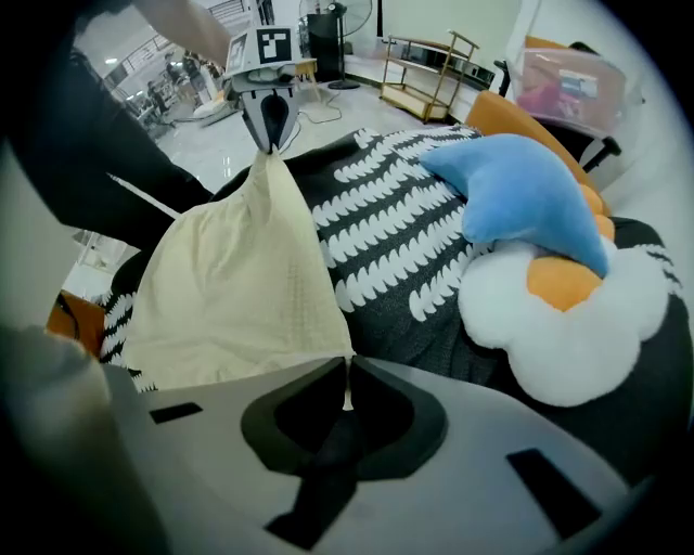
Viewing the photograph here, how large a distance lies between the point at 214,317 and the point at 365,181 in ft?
1.056

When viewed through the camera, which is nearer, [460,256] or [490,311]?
[490,311]

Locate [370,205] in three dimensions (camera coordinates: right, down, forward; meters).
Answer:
(0.034, -0.113, 0.252)

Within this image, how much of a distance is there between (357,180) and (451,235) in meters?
0.186

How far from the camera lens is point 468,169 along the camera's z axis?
0.652ft

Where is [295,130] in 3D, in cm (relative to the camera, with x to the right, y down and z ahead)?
(-39.9, -107.4, 95.3)

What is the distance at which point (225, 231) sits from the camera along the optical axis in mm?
230

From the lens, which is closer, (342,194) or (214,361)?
(214,361)

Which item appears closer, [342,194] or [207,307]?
[207,307]

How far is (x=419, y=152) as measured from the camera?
298 mm

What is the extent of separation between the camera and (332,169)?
0.940 feet

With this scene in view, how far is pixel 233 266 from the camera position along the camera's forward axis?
212 millimetres

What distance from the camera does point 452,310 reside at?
7.81 inches

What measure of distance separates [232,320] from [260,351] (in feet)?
0.193

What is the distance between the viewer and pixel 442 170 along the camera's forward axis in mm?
246

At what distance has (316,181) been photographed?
279 mm

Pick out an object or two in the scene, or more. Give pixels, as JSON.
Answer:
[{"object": "white flower cushion", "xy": [564, 315]}]

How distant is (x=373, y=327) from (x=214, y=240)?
287 millimetres
